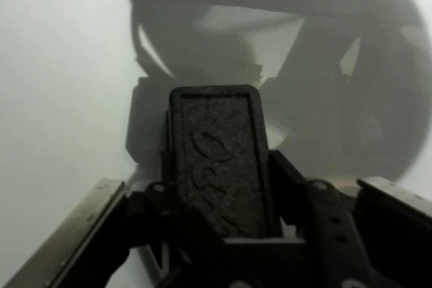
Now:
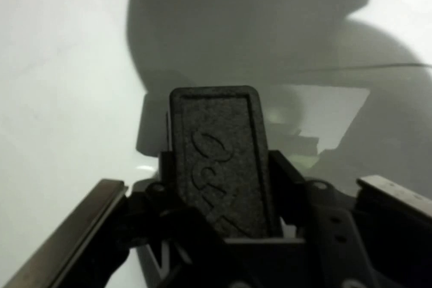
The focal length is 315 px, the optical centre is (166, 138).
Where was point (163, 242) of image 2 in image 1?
on the gripper
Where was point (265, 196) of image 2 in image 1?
on the gripper
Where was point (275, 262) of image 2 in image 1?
on the gripper
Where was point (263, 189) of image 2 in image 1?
on the gripper
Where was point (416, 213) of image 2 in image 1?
on the gripper
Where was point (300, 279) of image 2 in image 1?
on the gripper
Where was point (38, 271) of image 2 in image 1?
on the gripper
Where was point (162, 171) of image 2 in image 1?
on the gripper
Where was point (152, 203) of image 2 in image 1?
on the gripper
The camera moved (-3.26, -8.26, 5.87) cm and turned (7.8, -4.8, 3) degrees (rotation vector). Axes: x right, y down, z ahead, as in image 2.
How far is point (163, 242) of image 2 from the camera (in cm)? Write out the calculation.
Match in image 1: it moves with the camera, so can't triangulate
Depth ≈ 10.6 cm
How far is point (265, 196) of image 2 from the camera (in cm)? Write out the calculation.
Match in image 1: it moves with the camera, so can't triangulate
Depth ≈ 14.2 cm
